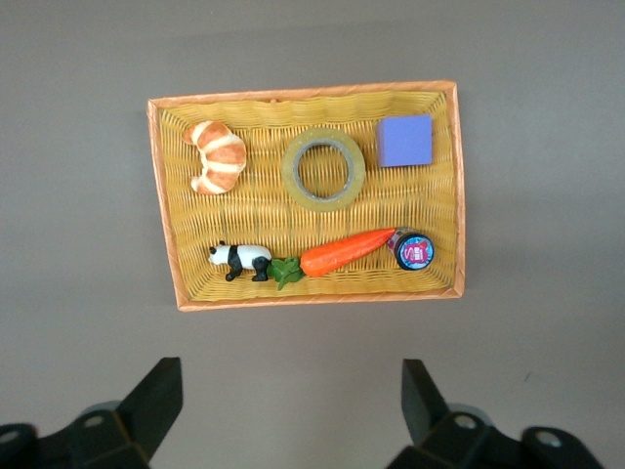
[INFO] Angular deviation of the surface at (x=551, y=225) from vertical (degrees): 90
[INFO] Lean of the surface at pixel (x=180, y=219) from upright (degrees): 23
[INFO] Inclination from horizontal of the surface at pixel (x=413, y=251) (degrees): 5
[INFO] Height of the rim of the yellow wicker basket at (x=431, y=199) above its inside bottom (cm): 6.4
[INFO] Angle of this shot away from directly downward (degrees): 8
